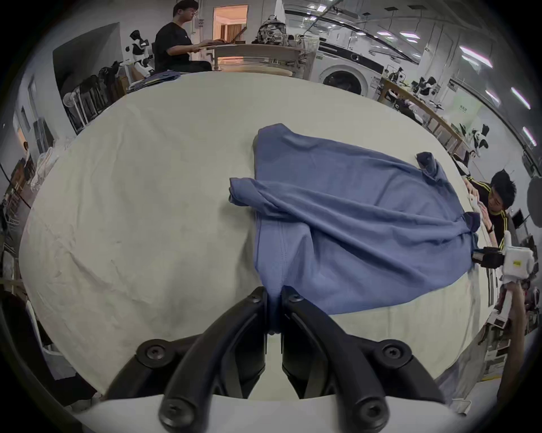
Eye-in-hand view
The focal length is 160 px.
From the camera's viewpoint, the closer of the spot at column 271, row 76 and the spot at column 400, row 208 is the spot at column 400, row 208.
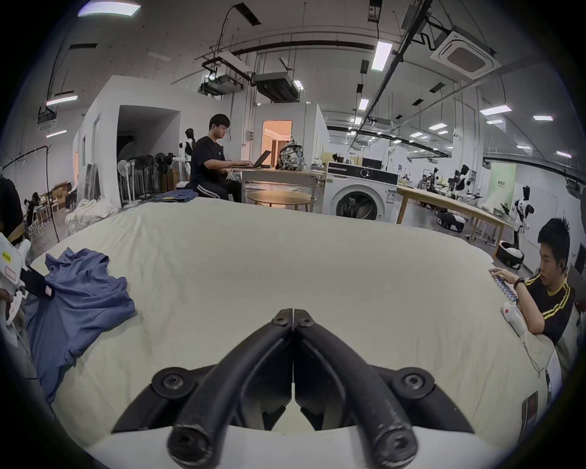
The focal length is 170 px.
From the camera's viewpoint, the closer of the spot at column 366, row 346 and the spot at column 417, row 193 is the spot at column 366, row 346.
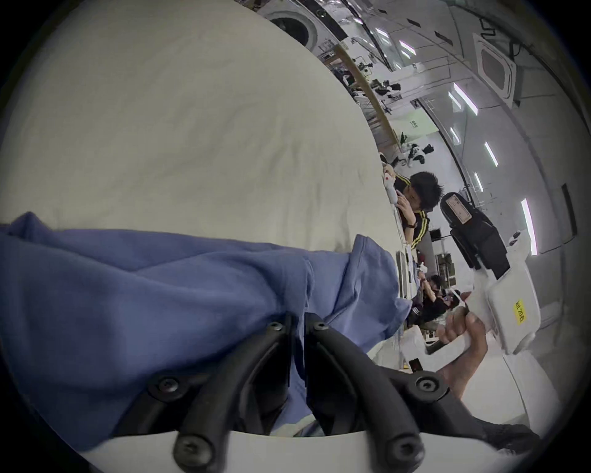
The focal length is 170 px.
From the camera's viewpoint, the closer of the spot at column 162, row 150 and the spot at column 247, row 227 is the spot at column 162, row 150.
